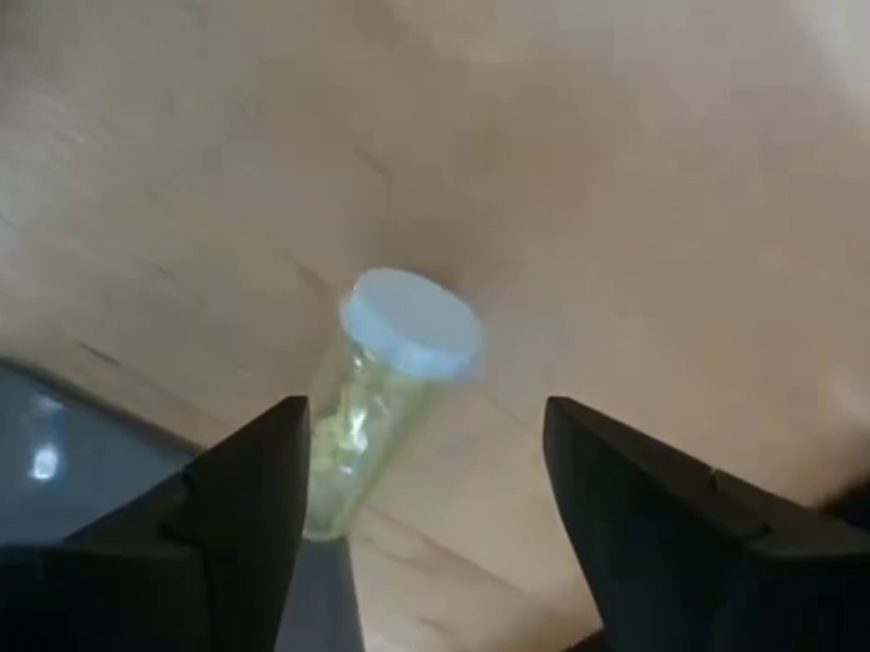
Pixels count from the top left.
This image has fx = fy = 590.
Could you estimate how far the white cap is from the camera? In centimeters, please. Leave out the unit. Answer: 12.3
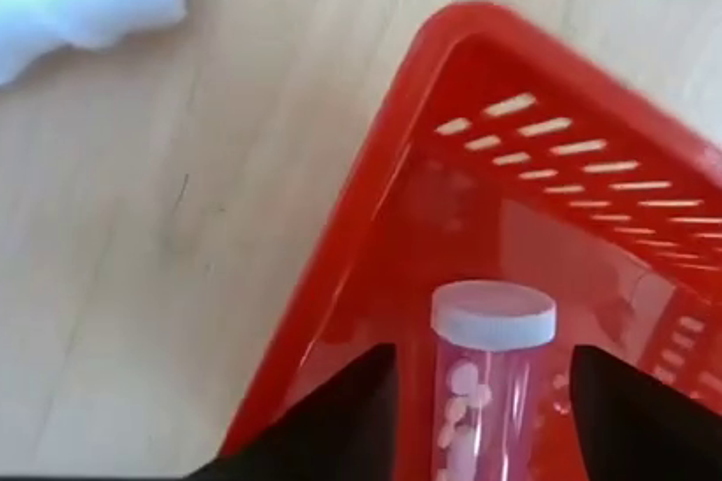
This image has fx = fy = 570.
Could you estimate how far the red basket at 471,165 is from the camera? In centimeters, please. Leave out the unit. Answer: 14.3
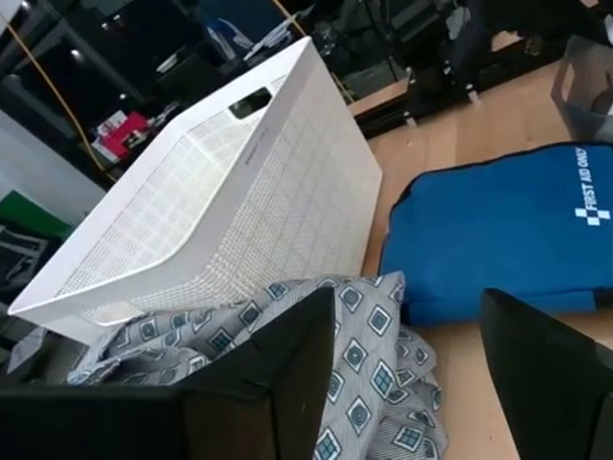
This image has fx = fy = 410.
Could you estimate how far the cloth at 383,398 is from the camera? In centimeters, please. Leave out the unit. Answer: 29.6
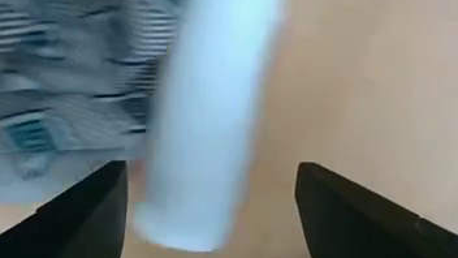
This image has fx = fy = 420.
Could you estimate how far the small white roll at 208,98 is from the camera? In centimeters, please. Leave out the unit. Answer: 13.0
